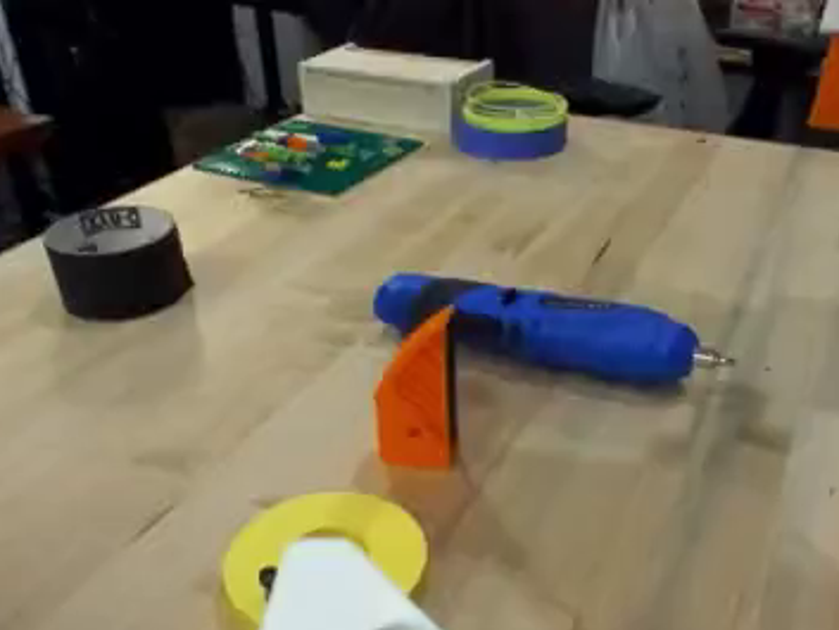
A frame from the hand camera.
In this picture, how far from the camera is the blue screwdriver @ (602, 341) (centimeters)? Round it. About 51 cm.
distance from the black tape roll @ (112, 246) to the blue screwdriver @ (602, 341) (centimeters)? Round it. About 34 cm.
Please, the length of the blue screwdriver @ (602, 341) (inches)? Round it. About 9 in.
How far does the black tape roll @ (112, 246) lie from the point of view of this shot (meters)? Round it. About 0.59 m.
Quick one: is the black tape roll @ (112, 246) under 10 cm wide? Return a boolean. True
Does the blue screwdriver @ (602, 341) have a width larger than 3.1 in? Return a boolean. False
